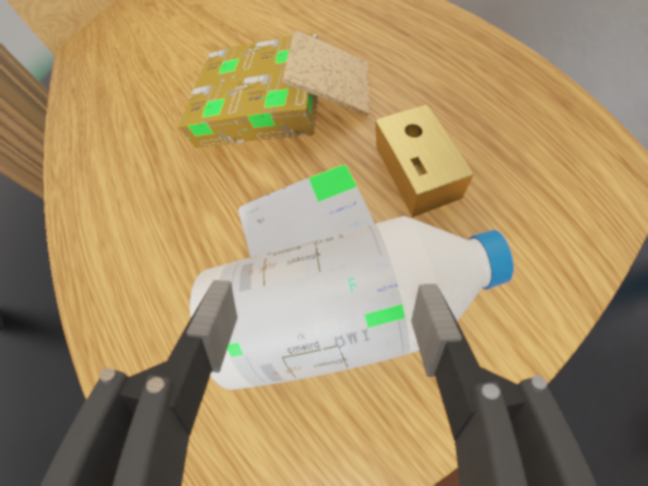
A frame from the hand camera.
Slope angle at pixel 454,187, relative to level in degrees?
about 89°
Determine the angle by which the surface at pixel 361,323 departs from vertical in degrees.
about 62°
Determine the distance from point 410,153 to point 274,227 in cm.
about 10.4 cm
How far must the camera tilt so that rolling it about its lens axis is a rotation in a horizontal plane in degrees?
about 22°
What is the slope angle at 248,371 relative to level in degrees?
about 51°
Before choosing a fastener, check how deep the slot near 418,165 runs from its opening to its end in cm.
about 1.0 cm
